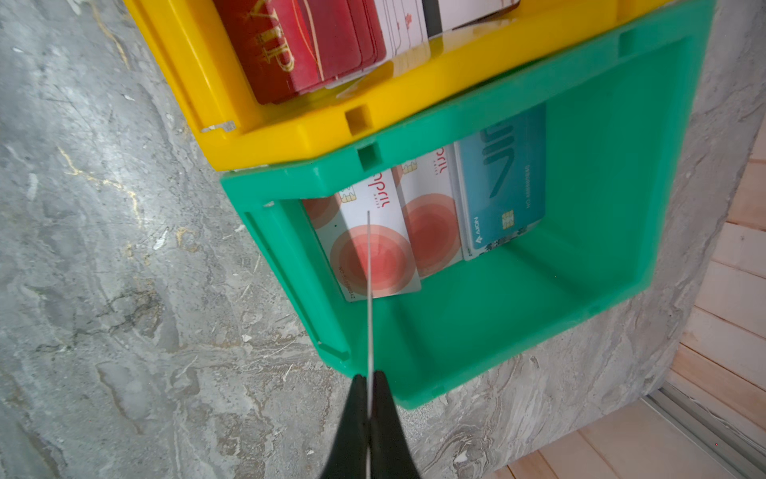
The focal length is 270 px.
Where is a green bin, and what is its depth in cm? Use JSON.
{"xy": [615, 87], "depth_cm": 11.3}
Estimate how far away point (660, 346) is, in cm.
33.8
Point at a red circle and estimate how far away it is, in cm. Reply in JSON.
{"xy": [429, 212], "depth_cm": 16.3}
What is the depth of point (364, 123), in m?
0.076
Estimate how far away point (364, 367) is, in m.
0.144
